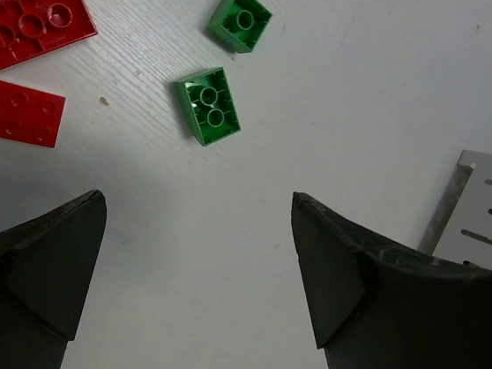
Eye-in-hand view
[INFO] TCP to the half-hidden green lego at x=205, y=97 along tool axis: 10.9 centimetres
[INFO] L/R of the red lego at x=18, y=28 w.r.t. gripper: left
[INFO] fingertip plane to the red lego at x=18, y=28: 9.2 centimetres
